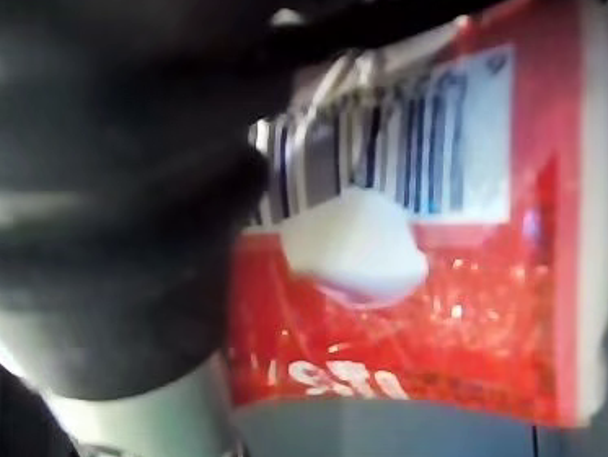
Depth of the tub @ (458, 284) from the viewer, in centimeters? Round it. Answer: 8
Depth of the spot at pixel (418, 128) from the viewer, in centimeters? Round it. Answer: 8
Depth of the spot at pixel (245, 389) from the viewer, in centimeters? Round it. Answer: 10
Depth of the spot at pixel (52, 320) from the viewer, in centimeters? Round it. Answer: 7
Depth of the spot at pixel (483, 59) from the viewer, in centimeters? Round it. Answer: 7
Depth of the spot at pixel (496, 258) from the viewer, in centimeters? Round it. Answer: 7
